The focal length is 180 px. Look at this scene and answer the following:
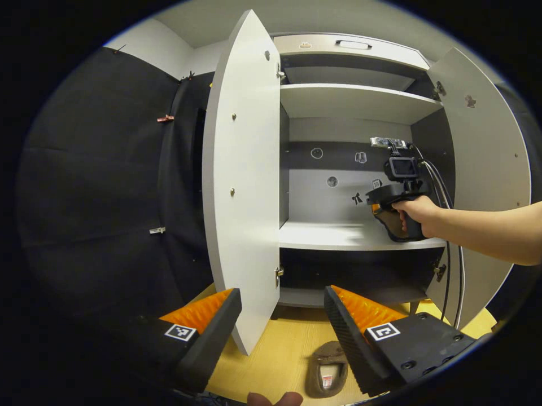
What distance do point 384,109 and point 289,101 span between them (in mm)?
310

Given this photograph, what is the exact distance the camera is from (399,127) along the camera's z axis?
0.519m

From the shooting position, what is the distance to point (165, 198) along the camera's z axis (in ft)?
2.908

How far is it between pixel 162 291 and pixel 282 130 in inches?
43.49

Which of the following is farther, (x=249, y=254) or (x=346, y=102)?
(x=346, y=102)

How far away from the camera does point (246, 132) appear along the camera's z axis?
0.741 feet

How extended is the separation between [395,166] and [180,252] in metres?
1.104

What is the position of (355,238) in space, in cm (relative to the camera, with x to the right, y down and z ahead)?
(21.9, 10.5, 42.5)

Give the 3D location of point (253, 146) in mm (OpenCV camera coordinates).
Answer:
(-26, -94, 255)

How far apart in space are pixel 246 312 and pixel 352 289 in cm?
37.4

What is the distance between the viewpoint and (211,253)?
0.579 feet

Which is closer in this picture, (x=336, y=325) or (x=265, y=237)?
(x=336, y=325)

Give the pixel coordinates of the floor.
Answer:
[271, 366]

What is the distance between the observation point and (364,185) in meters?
0.613

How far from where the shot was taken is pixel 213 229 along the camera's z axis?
0.566 feet

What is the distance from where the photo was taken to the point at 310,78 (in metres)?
0.525

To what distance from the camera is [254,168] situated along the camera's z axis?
26.3 cm

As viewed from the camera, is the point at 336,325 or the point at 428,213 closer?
the point at 336,325

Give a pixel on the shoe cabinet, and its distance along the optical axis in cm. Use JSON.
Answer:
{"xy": [350, 101], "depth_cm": 42.3}
